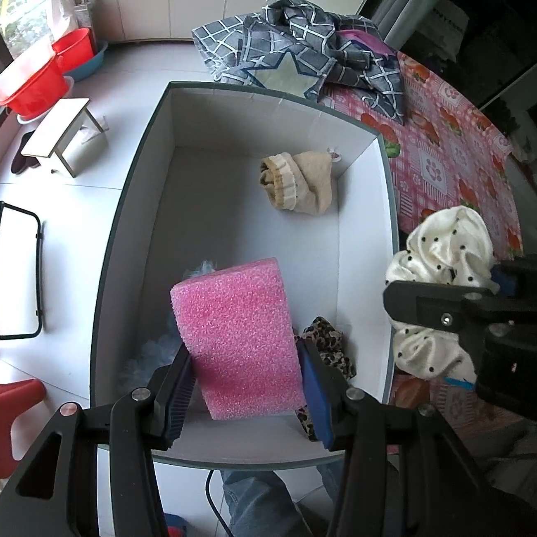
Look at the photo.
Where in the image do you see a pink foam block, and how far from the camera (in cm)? 237,335, 10.1 centimeters
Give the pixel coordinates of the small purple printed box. This photo doesn't show any small purple printed box.
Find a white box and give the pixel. 361,231
